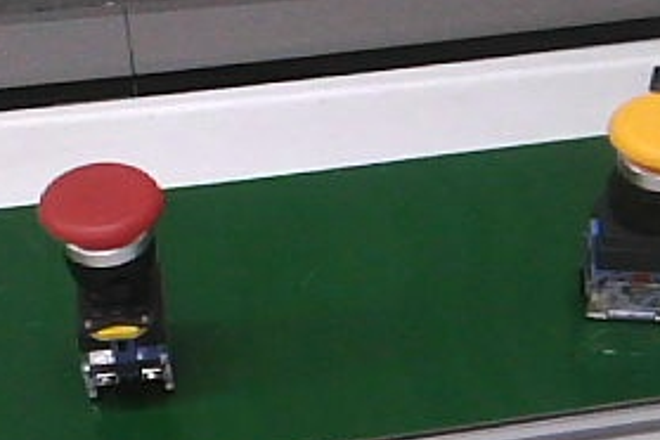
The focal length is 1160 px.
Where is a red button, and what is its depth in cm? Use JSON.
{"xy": [105, 206], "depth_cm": 34.5}
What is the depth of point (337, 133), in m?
0.617
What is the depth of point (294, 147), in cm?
61.0
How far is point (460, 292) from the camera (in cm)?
42.8
